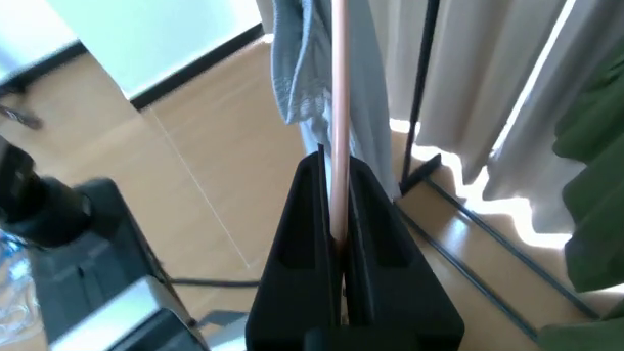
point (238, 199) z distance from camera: 1.289 metres
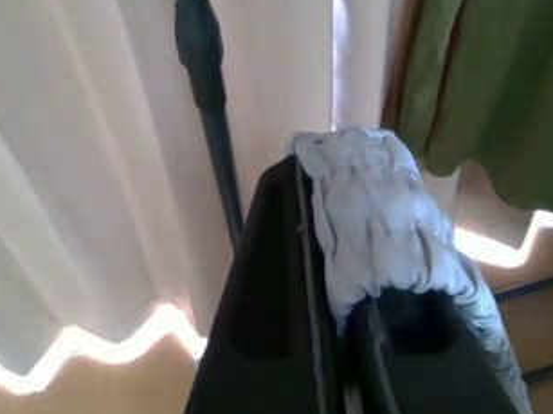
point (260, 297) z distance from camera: 0.093 metres
